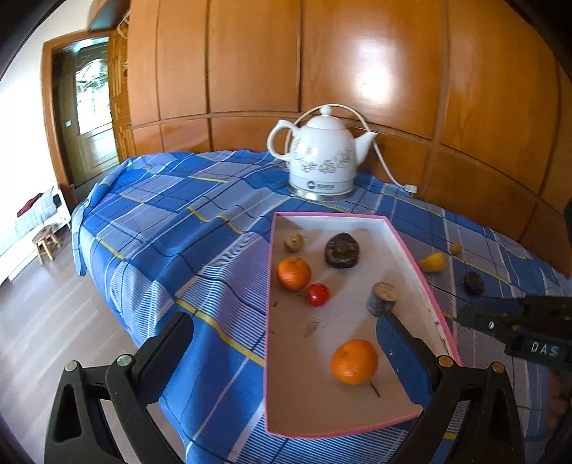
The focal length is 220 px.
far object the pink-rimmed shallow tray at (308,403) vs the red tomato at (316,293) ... The red tomato.
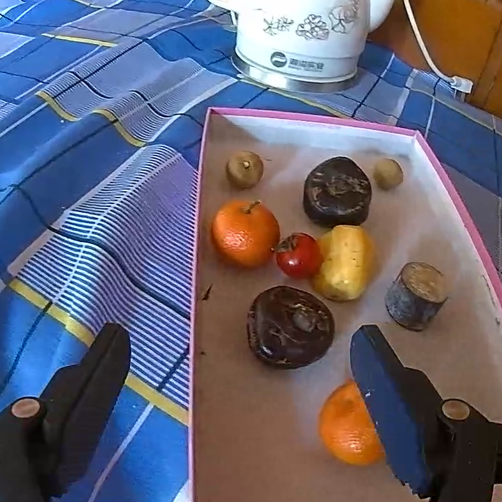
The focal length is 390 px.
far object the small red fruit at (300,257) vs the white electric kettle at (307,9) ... The white electric kettle.
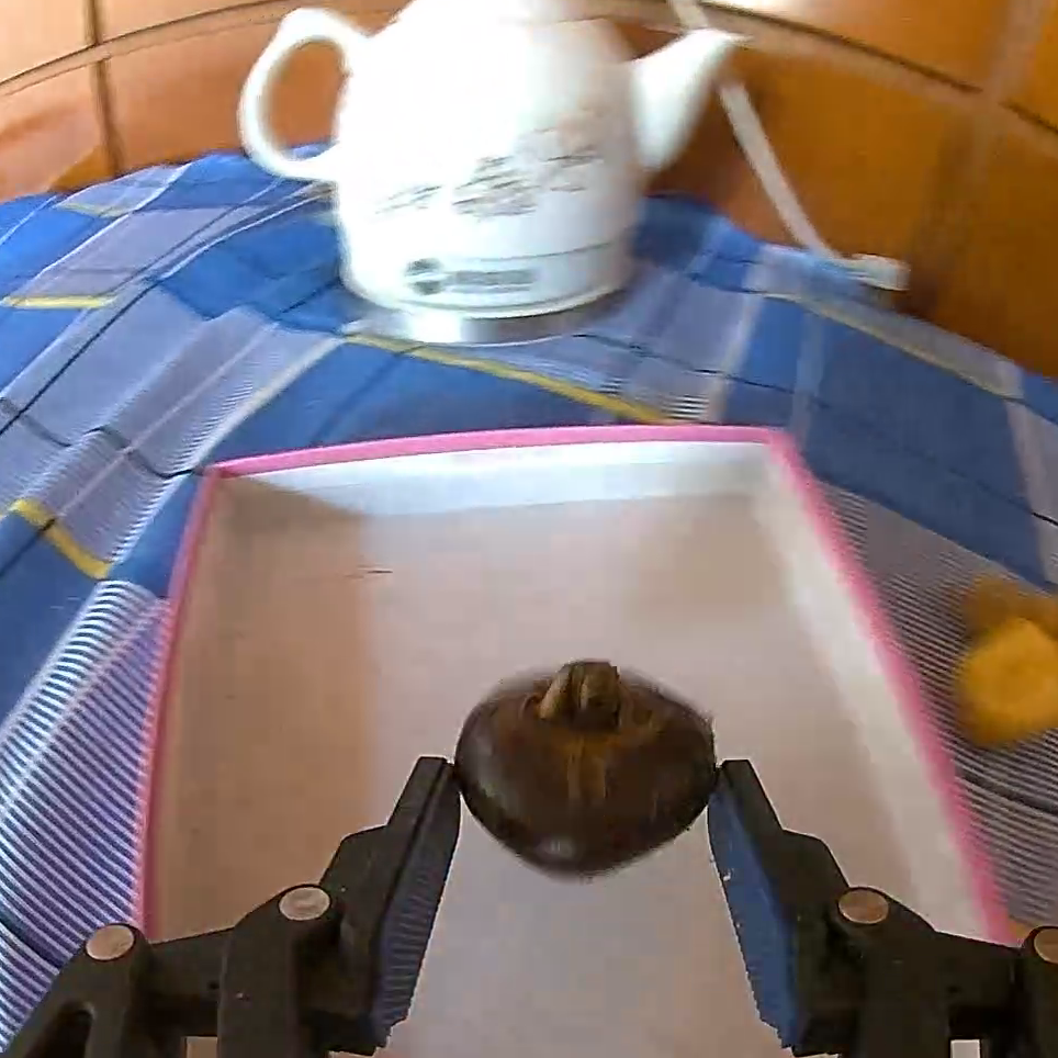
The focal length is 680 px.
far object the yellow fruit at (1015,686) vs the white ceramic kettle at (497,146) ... The white ceramic kettle.
